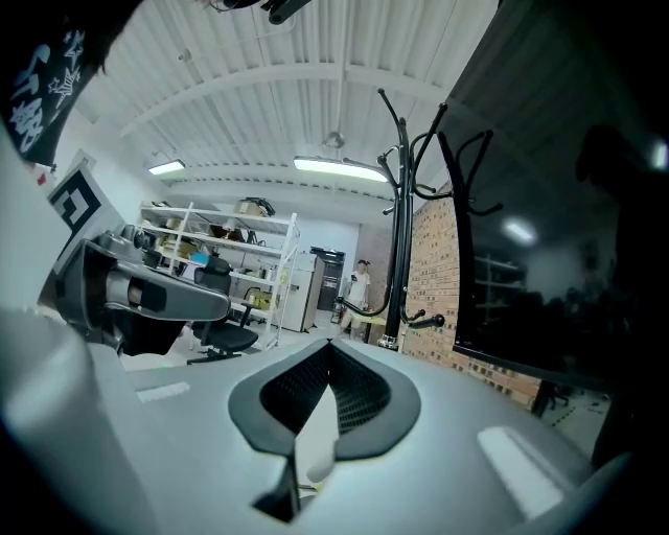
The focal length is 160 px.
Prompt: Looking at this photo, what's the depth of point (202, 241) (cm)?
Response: 231.7 cm

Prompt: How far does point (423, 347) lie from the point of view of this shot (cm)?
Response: 133.6 cm

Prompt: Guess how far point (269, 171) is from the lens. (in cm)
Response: 230.9 cm

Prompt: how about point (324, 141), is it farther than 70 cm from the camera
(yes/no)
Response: yes

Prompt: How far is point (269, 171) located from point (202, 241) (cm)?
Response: 169.6 cm

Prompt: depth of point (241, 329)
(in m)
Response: 1.460 m

